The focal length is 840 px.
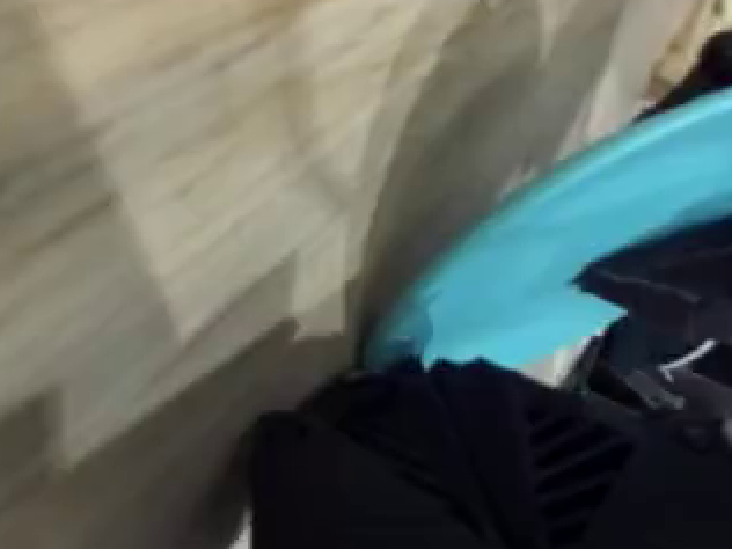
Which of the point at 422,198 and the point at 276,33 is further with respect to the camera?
the point at 422,198

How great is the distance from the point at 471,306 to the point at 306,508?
7.6cm

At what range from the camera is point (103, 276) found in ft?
0.308

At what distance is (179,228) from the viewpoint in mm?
105

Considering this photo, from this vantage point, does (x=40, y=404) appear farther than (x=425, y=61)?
No

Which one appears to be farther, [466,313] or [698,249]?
[698,249]

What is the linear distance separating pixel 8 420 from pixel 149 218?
0.028m

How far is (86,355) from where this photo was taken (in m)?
0.097

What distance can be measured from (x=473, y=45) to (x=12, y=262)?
0.417 feet

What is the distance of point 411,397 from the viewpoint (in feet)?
0.587

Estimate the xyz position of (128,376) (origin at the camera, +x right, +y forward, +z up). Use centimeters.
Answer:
(-3.1, 10.7, -1.3)

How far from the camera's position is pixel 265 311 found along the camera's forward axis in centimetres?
13.9

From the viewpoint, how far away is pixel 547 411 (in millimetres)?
175

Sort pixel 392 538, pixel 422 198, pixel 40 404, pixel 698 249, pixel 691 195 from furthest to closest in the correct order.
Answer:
pixel 698 249
pixel 691 195
pixel 422 198
pixel 392 538
pixel 40 404

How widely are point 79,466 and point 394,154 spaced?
0.288 ft

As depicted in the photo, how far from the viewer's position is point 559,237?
0.678 feet

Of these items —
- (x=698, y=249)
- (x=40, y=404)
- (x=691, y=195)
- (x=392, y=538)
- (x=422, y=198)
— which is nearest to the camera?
(x=40, y=404)

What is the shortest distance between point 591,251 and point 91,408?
0.487 ft

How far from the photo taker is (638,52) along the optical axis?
392 millimetres

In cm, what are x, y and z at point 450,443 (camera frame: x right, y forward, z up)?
(1.6, 16.9, -3.3)

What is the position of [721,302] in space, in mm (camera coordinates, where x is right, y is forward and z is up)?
(85, 222, -7)

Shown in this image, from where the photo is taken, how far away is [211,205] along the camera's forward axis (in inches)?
4.34

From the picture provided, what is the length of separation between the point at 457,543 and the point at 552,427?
0.043 metres
